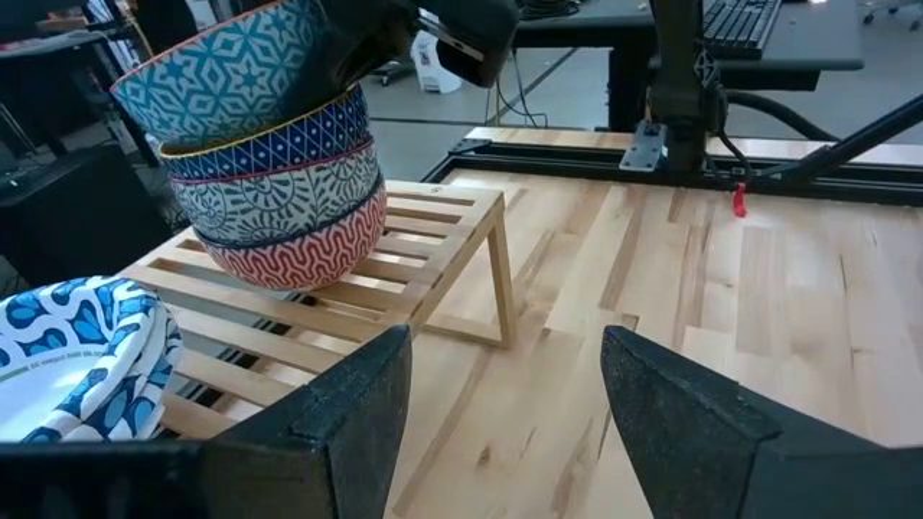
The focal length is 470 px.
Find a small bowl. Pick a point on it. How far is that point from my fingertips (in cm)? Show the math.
Where the fingertips would meet: pixel (508, 346), depth ≈ 11.0 cm
Small bowl: pixel (325, 131), depth ≈ 23.8 cm
Forward = object depth - fingertip depth = 23.8 - 11.0 = 12.8 cm
Right of the fingertips ≈ -8.2 cm
Down from the fingertips ≈ -8.7 cm
Total distance = sqrt(forward^2 + right^2 + down^2) = sqrt(12.8^2 + (-8.2)^2 + (-8.7)^2) = 17.5 cm
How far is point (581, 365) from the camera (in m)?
0.436
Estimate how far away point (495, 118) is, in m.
3.096
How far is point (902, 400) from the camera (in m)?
0.364
